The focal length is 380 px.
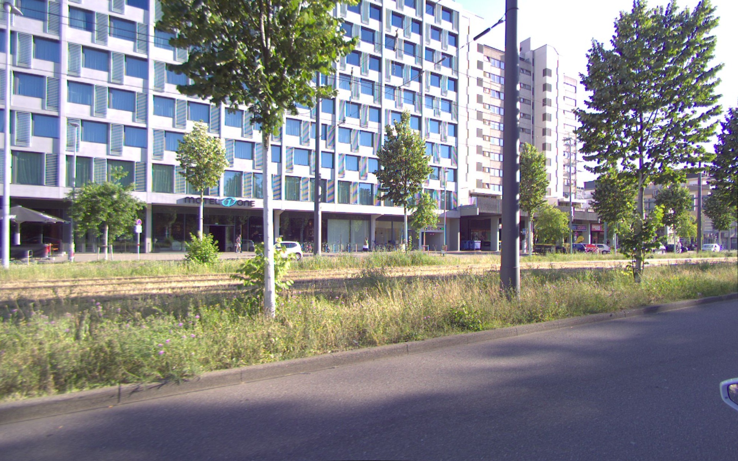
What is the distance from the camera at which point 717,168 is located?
15.9m

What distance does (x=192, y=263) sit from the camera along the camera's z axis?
46.6 ft

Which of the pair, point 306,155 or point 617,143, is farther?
point 306,155

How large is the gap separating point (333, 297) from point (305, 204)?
3233 centimetres

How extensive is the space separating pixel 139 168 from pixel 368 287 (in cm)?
3100

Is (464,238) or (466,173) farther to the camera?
(466,173)

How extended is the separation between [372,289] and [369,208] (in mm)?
34904

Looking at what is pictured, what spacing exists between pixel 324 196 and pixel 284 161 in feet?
17.5

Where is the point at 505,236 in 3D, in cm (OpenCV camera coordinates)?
(271, 5, 770)

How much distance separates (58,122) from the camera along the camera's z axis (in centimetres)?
2898

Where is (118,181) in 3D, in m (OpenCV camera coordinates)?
(-17.05, -3.34, 25.43)

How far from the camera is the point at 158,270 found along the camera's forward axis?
13109 mm

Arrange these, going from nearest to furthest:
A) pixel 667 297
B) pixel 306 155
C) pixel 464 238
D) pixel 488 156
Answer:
1. pixel 667 297
2. pixel 306 155
3. pixel 464 238
4. pixel 488 156

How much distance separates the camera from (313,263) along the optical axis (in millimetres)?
15470

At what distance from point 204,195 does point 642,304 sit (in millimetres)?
33705

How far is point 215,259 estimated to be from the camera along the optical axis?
1520 cm

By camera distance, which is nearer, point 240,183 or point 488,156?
point 240,183

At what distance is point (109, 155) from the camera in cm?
3064

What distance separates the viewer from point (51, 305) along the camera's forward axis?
5.72 meters

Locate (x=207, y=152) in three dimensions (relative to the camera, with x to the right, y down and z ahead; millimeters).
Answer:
(-6511, -3089, 14994)

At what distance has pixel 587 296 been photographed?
25.1ft

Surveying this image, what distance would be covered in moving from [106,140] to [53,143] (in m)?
3.39

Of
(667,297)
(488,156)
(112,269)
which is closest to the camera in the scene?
(667,297)
